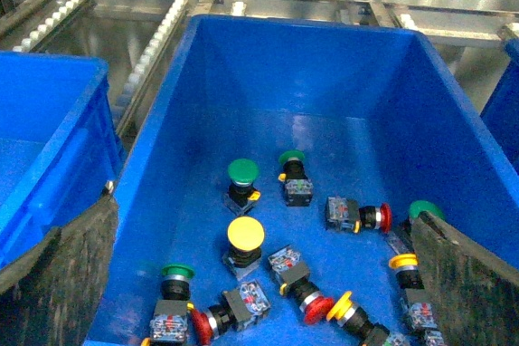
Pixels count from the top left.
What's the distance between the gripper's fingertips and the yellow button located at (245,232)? 32.1 centimeters
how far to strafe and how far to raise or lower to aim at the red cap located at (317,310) right by 8.0 centimeters / down by 27.2 centimeters
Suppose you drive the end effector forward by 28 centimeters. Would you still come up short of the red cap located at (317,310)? no
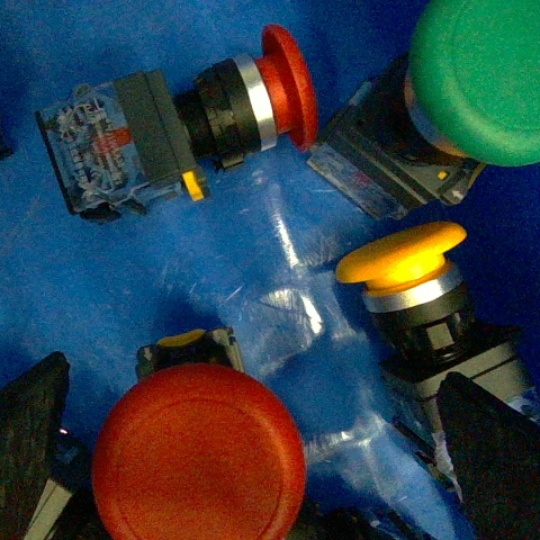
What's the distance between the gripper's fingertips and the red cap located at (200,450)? 3.0 centimeters
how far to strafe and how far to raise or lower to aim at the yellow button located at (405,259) right by 4.3 centimeters / up by 1.3 centimeters
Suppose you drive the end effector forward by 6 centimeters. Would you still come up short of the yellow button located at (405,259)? no
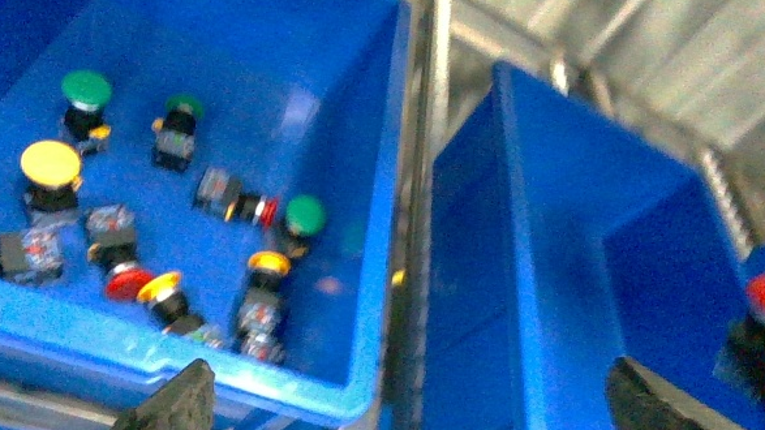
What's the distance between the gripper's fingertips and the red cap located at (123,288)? 33.8 centimeters
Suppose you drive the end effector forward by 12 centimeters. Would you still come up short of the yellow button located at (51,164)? yes
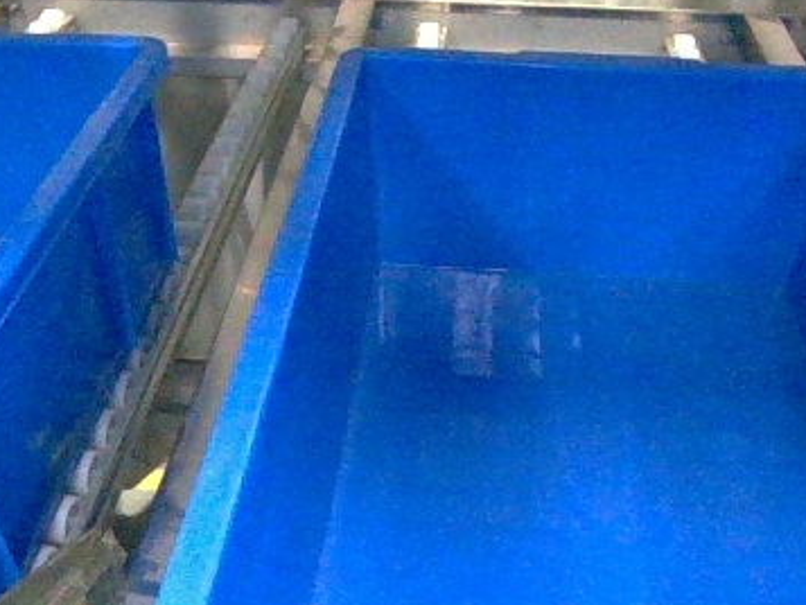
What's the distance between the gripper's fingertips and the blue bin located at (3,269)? 38.5 centimeters
